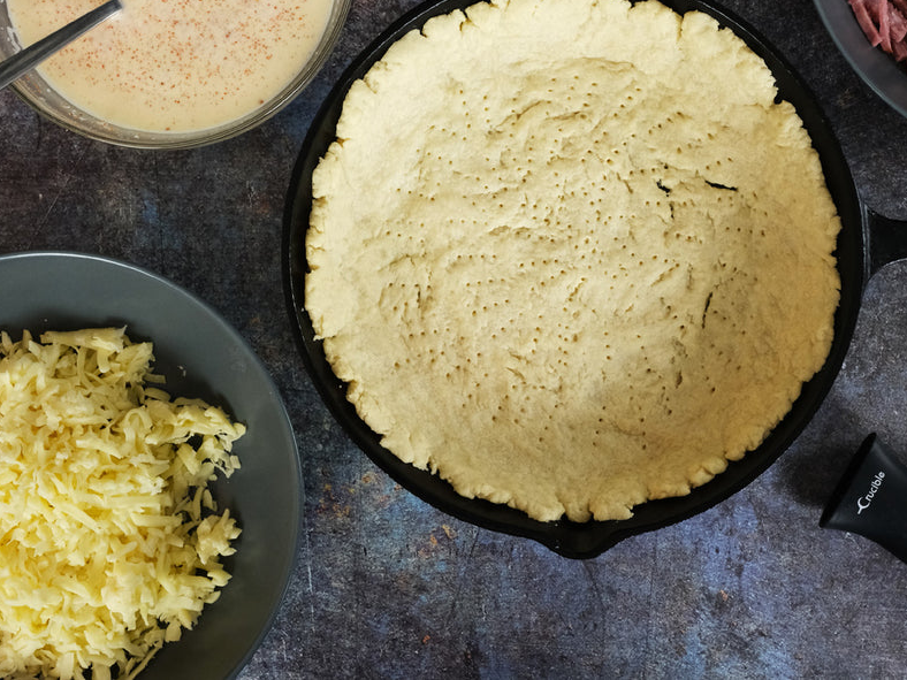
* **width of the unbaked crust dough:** 24.5 cm
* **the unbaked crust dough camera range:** 56.0 cm
